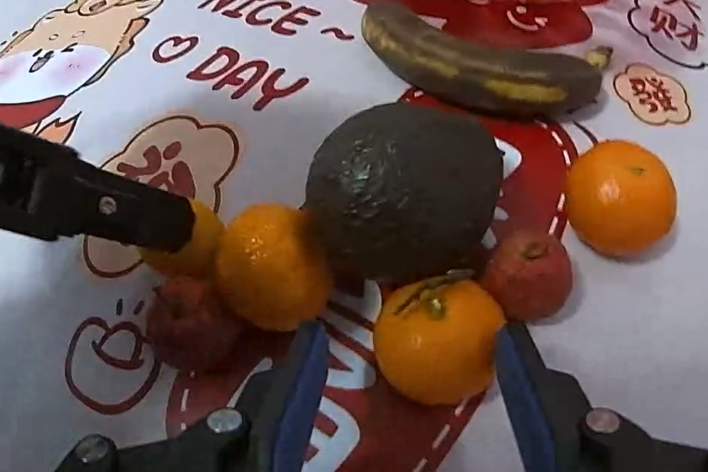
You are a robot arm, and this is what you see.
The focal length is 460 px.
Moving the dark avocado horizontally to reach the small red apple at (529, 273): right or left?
right
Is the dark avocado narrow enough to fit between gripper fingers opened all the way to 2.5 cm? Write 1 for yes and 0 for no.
0
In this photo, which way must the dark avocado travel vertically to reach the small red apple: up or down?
down
